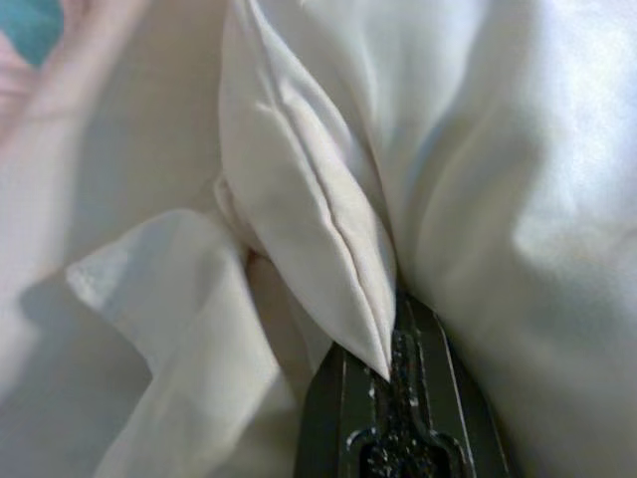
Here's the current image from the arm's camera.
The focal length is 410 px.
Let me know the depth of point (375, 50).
0.092 m
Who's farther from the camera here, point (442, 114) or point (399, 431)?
point (442, 114)
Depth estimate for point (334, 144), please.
0.092 m
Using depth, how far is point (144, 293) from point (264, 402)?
0.060 m
